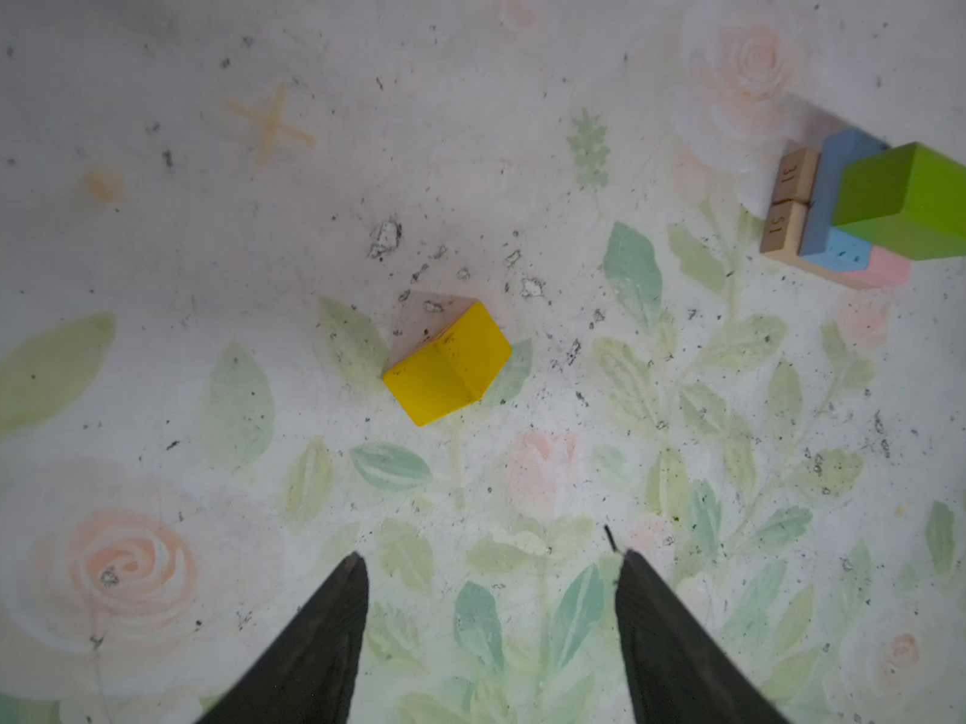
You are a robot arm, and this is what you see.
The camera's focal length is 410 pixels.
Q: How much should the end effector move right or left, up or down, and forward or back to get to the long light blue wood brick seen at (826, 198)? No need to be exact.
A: Move 0.17 m to the right, 0.06 m up and 0.15 m forward.
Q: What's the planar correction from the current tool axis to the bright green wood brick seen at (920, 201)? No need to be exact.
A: Correction is 0.18 m to the right and 0.06 m up.
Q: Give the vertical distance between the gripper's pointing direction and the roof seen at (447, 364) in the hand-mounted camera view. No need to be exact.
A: 0.01 m up.
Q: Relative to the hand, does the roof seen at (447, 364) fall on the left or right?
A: Left, judging by the image.
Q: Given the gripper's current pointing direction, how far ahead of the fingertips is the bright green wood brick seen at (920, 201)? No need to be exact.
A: 0.12 m more.
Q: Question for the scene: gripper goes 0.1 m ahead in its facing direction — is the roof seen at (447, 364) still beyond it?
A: No
